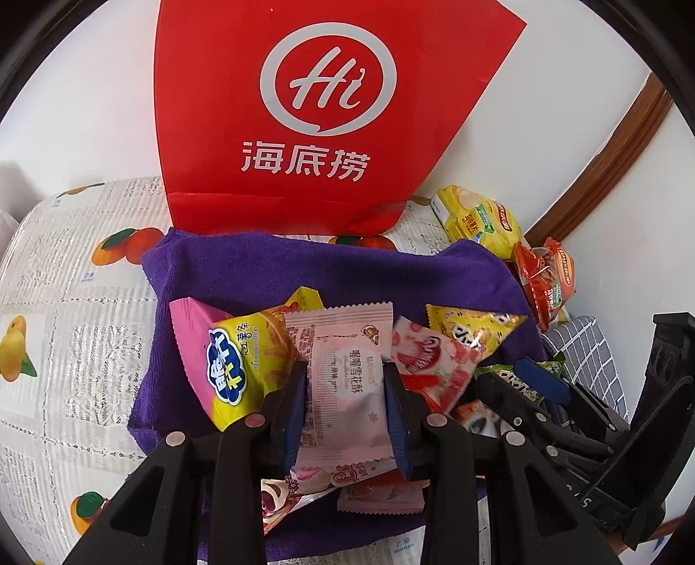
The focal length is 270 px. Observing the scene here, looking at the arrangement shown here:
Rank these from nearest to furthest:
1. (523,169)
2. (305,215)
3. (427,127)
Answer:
(427,127) < (305,215) < (523,169)

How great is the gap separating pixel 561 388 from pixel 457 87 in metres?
0.23

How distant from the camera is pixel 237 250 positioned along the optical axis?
0.18 meters

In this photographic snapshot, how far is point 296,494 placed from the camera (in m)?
0.11

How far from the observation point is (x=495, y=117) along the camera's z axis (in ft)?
0.84

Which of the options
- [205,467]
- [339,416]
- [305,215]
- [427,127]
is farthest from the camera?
[305,215]

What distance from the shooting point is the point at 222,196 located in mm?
186

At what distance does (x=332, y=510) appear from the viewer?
0.13 m

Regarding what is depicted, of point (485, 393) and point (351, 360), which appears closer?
point (351, 360)

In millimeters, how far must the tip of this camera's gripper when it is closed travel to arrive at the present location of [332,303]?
90

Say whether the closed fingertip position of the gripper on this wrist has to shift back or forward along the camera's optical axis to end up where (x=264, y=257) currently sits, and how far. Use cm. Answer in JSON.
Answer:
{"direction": "forward", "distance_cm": 6.0}

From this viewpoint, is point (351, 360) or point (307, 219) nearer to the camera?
point (351, 360)

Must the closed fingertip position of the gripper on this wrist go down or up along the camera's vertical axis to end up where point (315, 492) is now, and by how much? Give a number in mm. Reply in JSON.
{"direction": "down", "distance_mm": 60}

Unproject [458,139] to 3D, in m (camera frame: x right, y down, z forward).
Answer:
(0.158, -0.221, 0.290)

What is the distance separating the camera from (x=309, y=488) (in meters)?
0.11

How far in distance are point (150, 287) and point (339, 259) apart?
159 mm

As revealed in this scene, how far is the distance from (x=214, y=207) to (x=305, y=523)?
240 millimetres

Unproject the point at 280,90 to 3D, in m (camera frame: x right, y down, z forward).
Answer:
(-0.037, -0.127, 0.120)

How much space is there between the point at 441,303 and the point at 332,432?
0.618ft

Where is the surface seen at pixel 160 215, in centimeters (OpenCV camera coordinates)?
(-18.7, -8.9, 21.8)

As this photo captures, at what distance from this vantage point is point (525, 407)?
4.40 inches

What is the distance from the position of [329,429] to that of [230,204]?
0.18 meters

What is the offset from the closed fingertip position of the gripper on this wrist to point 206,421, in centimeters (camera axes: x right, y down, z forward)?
(-8.1, 3.7, 0.3)

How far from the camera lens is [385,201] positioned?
23.0 cm

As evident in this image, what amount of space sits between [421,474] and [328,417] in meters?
0.05

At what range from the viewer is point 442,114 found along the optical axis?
15.1cm

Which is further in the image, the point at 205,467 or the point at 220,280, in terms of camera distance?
the point at 220,280
